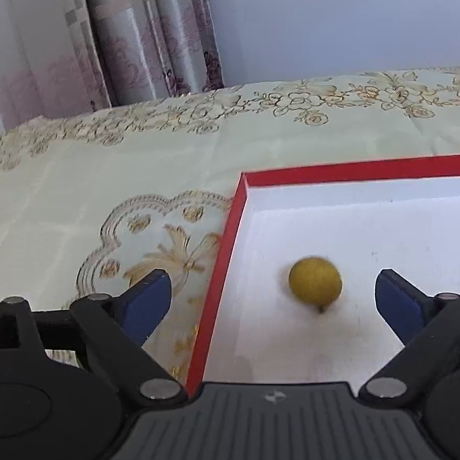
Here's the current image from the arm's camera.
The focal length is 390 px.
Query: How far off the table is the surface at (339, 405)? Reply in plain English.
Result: Its height is 13.3 cm.
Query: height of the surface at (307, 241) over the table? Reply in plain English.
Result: Its height is 0.0 cm.
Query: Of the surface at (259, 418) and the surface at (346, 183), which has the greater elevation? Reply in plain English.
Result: It's the surface at (259, 418).
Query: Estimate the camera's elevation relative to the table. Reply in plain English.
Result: It's 19.6 cm up.
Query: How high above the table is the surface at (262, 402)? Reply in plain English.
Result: Its height is 13.4 cm.
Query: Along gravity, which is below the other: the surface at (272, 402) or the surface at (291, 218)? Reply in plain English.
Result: It's the surface at (291, 218).
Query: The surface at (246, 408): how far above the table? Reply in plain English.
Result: Its height is 13.5 cm.
